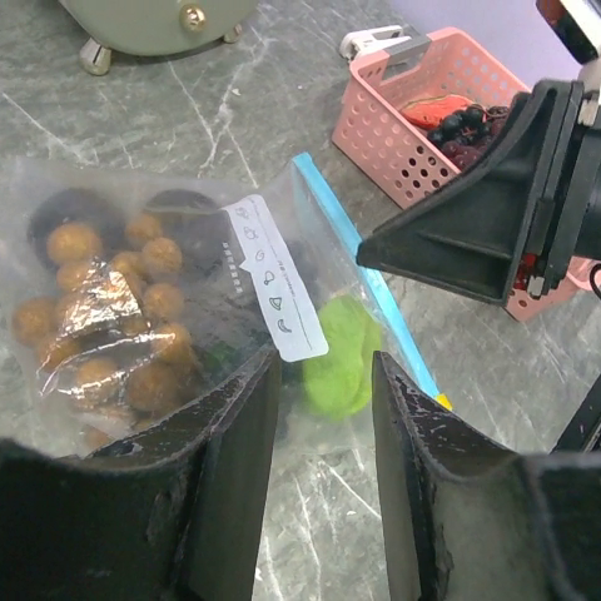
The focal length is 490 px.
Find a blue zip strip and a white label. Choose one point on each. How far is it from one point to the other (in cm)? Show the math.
Blue zip strip: pixel (331, 207), depth ≈ 42.3 cm
White label: pixel (287, 307), depth ≈ 30.1 cm
Offset across the image ≈ 8.9 cm
Depth offset = 42.3 - 30.1 = 12.2 cm
Distance = √(offset across the image² + depth offset²) = √(8.9² + 12.2²) = 15.1 cm
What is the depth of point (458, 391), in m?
0.408
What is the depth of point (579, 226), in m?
0.218
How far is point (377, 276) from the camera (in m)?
0.420
